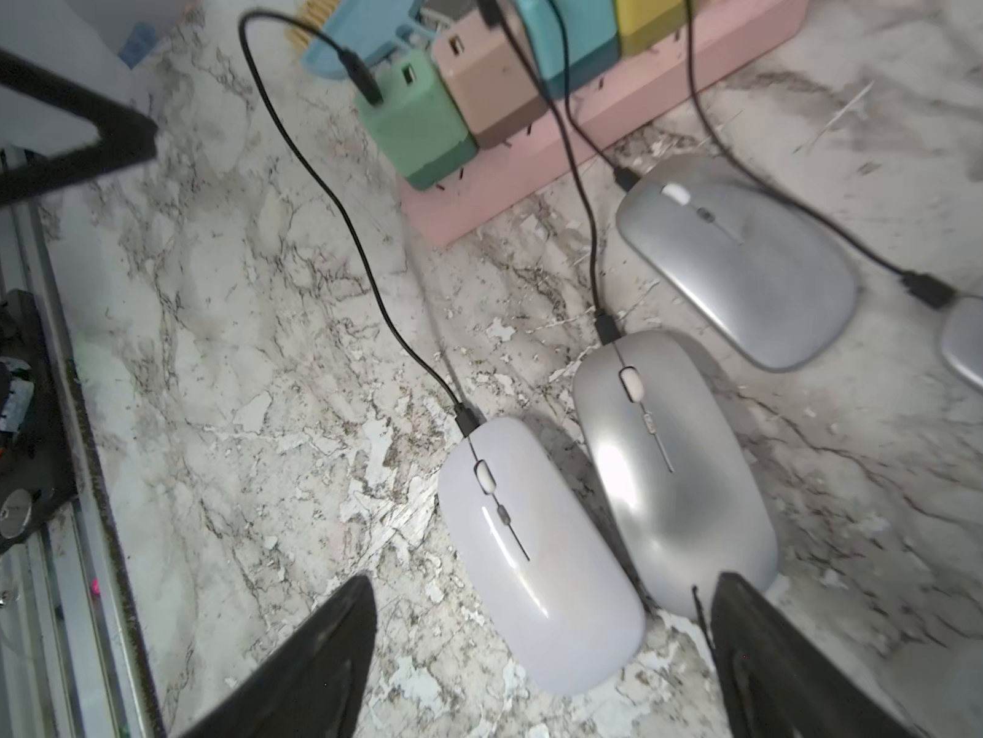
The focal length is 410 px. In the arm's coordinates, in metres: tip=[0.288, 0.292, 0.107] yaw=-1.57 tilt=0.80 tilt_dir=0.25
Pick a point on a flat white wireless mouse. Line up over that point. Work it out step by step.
Flat white wireless mouse: pixel (539, 555)
Where the gripper would land: (580, 562)
Error right in the image ≈ -0.016 m
Error up in the image ≈ 0.002 m
Image right, in the arm's axes = (cos(yaw), sin(yaw)) = (cos(-1.57), sin(-1.57)) = (0.001, -1.000)
Image up, in the arm's axes = (-sin(yaw), cos(yaw)) = (1.000, 0.001)
Move = error right × image right + error up × image up = -0.016 × (0.001, -1.000) + 0.002 × (1.000, 0.001) = (0.002, 0.016) m
Target = tip + move = (0.288, 0.292) + (0.002, 0.016) = (0.290, 0.308) m
Distance to move = √(0.002² + 0.016²) = 0.016 m
Lined up already (within 0.02 m)? 0.016 < 0.02, so yes
